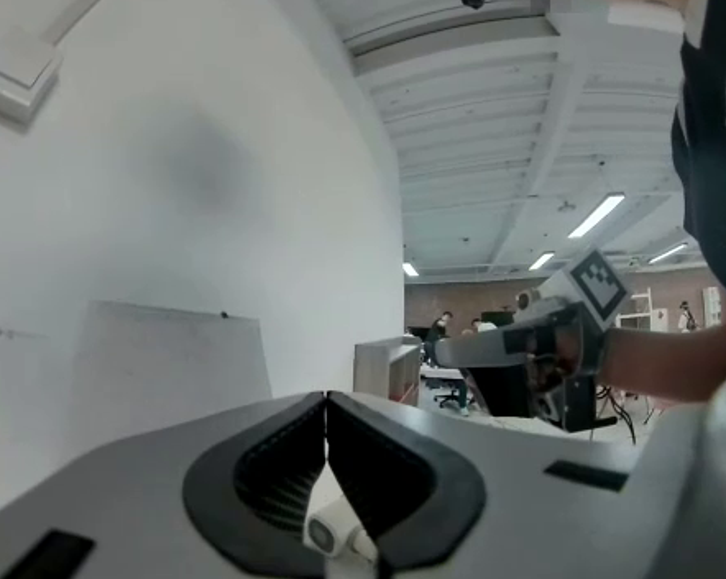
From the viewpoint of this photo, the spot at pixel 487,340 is 18.6 cm away.
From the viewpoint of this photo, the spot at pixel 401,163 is 218.8 cm away.
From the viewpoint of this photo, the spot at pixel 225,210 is 39.7 cm away.
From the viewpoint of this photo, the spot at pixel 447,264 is 551.4 cm away.
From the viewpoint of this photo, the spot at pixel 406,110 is 155.8 cm away.
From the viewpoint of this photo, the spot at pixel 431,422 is 8.5 cm away.
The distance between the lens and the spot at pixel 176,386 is 11.5 cm.
